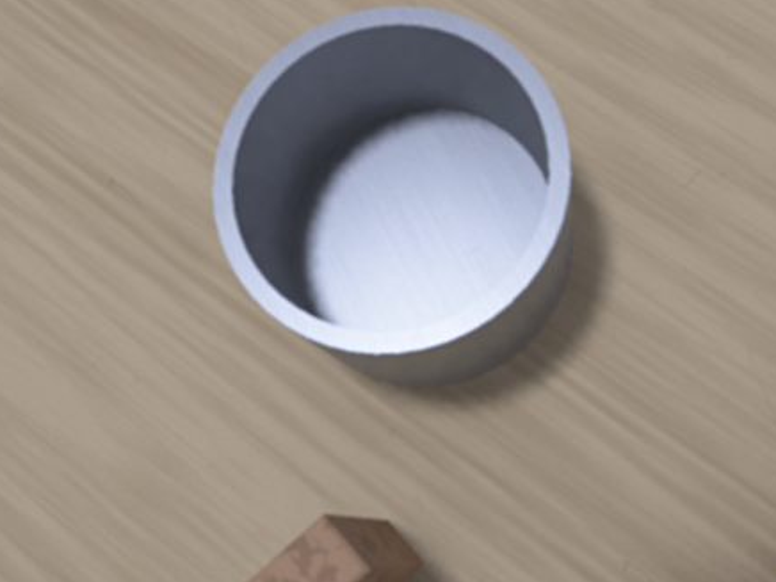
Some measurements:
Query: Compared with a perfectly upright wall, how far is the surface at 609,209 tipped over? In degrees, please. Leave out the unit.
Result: 90
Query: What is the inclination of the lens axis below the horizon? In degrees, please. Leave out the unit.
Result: 73
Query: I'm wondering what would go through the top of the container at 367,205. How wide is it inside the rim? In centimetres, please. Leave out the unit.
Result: 6.1
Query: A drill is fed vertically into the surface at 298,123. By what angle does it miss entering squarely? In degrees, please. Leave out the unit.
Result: 90
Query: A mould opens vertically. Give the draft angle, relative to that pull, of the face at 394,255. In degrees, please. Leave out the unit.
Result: 90
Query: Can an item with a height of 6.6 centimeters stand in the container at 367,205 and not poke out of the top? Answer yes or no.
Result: no
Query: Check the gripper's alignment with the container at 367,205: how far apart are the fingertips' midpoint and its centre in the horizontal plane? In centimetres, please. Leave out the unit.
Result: 10.0
